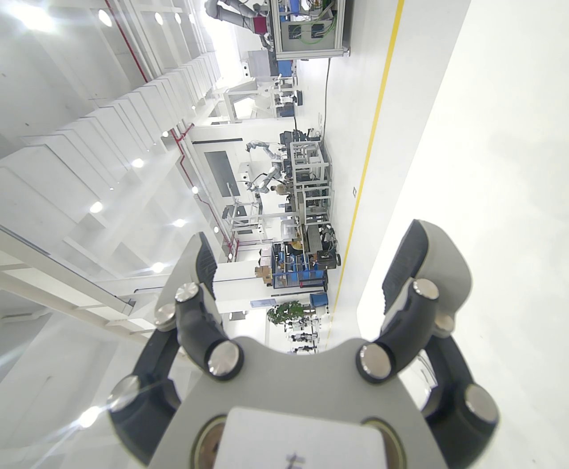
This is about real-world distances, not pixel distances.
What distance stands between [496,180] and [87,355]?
677.2cm

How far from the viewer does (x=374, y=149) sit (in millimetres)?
2094

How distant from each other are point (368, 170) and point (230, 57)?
618.8cm

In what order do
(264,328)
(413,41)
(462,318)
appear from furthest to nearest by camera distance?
1. (264,328)
2. (413,41)
3. (462,318)

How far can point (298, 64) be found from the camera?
593.6cm

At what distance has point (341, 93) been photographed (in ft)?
9.703

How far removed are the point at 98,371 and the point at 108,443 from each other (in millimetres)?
1338

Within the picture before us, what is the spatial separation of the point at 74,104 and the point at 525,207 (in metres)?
6.080

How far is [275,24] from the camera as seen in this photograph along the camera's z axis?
2.268 metres

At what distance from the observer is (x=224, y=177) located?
7164 millimetres

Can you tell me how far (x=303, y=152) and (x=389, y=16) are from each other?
2864 millimetres

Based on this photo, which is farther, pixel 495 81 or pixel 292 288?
pixel 292 288

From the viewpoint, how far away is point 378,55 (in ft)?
5.908

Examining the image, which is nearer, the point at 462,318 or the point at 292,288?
the point at 462,318

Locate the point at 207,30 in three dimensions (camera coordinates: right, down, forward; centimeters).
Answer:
(-263.1, -530.9, 555.4)

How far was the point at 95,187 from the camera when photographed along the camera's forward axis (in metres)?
3.834

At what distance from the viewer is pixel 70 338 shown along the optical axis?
3877 mm

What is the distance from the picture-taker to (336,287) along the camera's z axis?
4.524 meters

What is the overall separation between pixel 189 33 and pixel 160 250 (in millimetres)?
6207

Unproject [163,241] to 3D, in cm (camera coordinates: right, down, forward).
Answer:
(-398.6, 63.7, 570.7)

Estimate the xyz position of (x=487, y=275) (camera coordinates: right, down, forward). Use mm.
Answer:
(226, 68, 240)

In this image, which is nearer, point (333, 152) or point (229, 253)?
point (333, 152)

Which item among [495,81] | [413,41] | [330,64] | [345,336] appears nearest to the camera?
[495,81]
